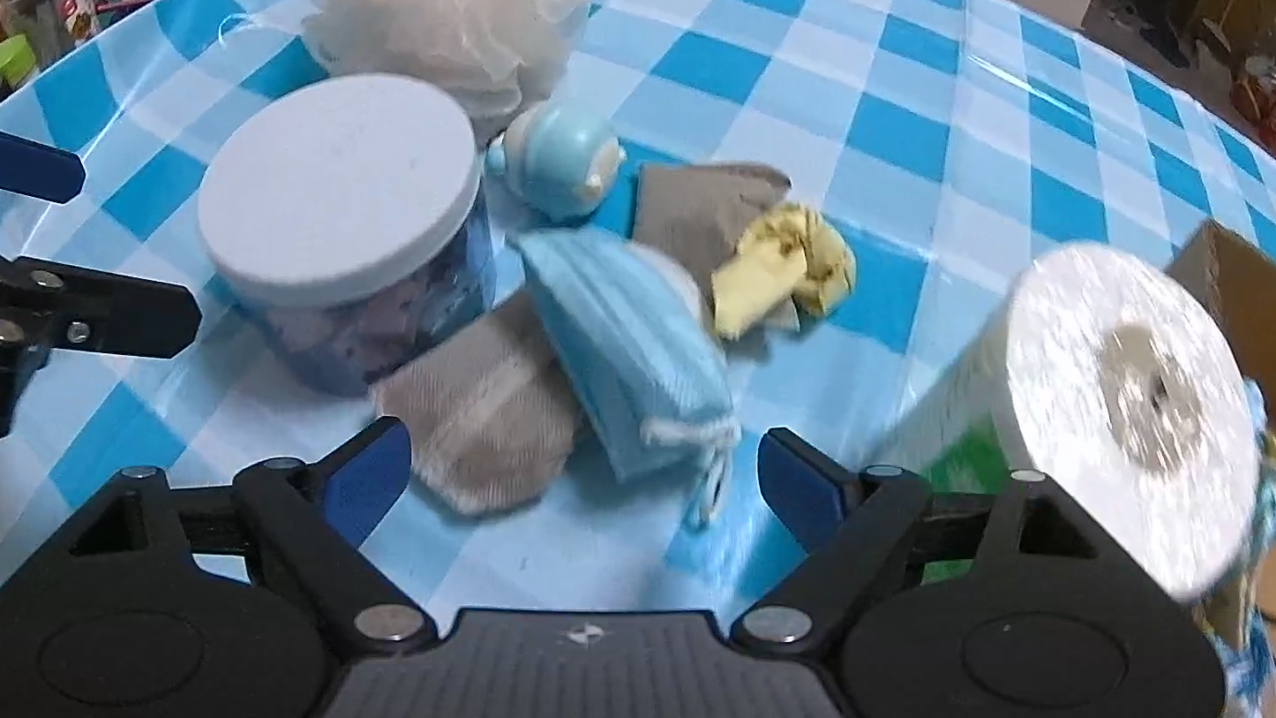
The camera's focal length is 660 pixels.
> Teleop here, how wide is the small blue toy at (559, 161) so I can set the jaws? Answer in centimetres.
Around 4.8 cm across.
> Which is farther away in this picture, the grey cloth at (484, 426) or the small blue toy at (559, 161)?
I think the small blue toy.
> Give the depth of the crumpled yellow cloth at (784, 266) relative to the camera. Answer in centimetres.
Around 22.6 cm.
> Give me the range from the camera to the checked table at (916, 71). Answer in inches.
It's about 14.3 in away.
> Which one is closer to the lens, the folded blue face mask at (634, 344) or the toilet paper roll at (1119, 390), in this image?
It looks like the toilet paper roll is nearer.
